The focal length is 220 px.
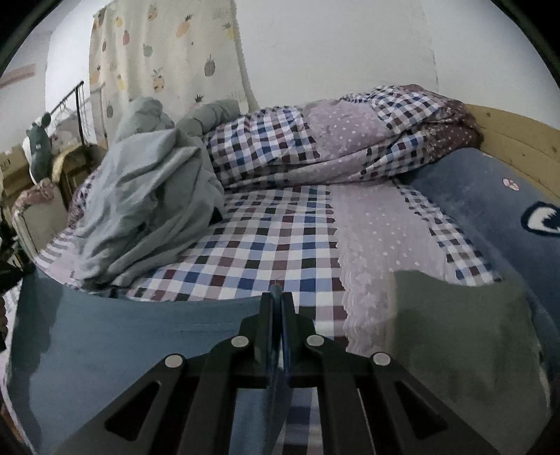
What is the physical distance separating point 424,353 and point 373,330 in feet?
0.301

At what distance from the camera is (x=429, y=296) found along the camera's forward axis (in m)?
0.200

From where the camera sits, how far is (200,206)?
0.427 metres

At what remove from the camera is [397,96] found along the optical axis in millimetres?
517

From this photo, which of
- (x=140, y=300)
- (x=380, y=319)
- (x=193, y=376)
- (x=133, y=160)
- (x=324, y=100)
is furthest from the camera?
(x=324, y=100)

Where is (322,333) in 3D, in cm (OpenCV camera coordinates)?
(6.1, 11.8, 26.0)

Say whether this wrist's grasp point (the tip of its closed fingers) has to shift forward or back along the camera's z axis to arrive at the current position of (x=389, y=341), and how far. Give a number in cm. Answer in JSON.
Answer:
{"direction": "forward", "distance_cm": 8.4}

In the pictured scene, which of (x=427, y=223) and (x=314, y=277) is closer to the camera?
(x=314, y=277)

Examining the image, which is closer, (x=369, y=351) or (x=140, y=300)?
(x=369, y=351)

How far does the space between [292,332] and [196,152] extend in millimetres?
465

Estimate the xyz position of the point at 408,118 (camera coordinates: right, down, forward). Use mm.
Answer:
(404, -381, 484)

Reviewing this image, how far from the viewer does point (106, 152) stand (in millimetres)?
1098

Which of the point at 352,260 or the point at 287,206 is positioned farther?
the point at 287,206

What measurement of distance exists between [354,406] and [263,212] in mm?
496

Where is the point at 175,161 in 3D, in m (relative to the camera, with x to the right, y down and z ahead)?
(-0.211, -0.169, 0.391)

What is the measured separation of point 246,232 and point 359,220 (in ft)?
0.834

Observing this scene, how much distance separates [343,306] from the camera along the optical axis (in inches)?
11.28

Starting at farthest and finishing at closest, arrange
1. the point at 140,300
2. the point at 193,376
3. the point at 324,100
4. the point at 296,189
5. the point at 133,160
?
the point at 324,100
the point at 296,189
the point at 133,160
the point at 140,300
the point at 193,376

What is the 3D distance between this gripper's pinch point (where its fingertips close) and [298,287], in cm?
20.1

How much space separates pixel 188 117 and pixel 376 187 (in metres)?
0.650

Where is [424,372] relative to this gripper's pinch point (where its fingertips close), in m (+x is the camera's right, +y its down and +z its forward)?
(0.140, 0.087, 0.011)

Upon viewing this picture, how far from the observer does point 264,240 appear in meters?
0.430

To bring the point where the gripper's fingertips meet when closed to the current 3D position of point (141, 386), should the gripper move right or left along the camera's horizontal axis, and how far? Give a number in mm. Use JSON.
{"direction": "left", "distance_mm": 45}

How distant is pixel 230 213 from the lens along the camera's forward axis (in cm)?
53.5

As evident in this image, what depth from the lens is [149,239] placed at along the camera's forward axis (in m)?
0.355

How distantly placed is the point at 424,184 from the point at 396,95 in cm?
32.6

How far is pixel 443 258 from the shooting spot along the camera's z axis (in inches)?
13.22
